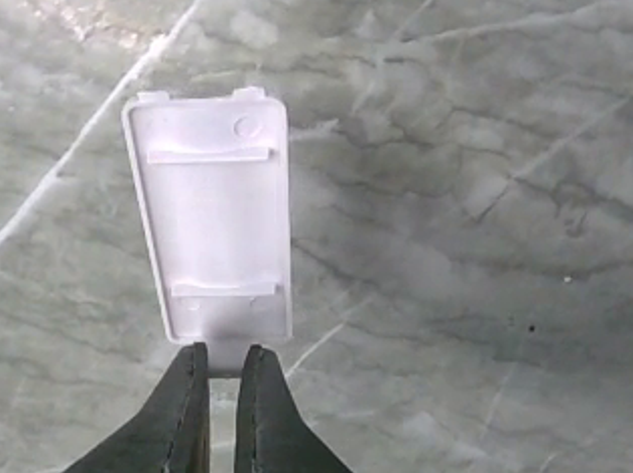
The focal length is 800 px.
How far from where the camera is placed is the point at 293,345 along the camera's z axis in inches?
7.78

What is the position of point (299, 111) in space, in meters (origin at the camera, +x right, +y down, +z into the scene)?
(-0.004, -0.027, 0.173)

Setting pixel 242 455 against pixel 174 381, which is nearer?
pixel 242 455

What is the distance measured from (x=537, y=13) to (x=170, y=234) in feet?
0.282

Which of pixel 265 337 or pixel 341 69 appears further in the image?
pixel 341 69

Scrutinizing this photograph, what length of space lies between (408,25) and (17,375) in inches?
5.39

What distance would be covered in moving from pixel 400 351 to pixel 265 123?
9.5 centimetres

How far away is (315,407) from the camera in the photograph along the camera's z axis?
0.205 meters

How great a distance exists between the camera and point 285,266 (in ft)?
0.443

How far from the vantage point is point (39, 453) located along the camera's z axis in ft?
0.727

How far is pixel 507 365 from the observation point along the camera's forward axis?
0.195 m

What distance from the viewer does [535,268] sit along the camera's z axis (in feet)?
0.602

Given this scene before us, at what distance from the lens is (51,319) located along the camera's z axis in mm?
201

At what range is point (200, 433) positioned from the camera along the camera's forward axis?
0.337ft

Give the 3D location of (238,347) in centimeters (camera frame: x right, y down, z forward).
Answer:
(-1.4, 2.1, 14.6)

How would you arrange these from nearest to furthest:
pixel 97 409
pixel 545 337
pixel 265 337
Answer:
pixel 265 337
pixel 545 337
pixel 97 409

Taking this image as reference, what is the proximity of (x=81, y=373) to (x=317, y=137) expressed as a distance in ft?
0.302

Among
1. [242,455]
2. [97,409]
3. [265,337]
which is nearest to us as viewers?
[242,455]

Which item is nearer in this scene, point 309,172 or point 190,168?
point 190,168

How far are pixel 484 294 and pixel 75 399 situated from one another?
11.2 cm

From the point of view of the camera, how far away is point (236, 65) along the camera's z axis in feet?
0.558

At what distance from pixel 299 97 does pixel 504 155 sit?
0.150 feet

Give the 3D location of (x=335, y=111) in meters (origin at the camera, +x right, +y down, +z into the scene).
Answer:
(0.004, -0.027, 0.172)
